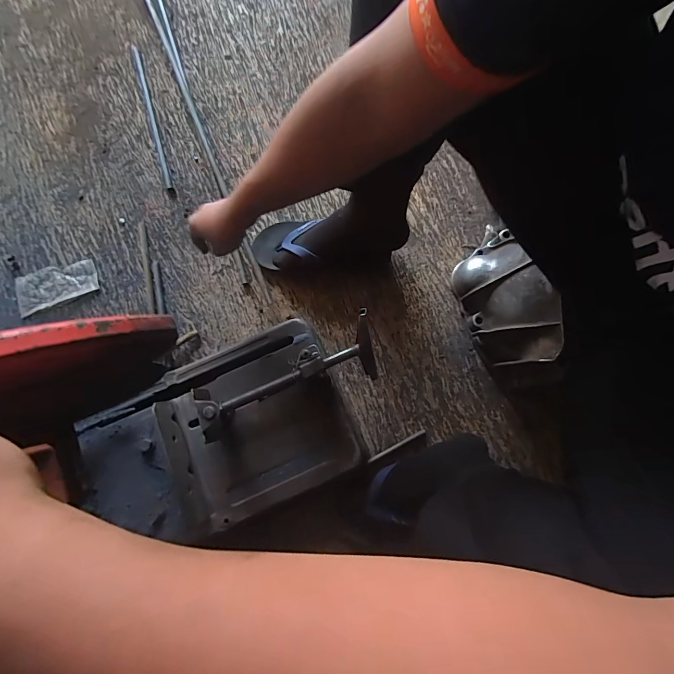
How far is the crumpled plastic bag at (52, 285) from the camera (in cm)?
68.0
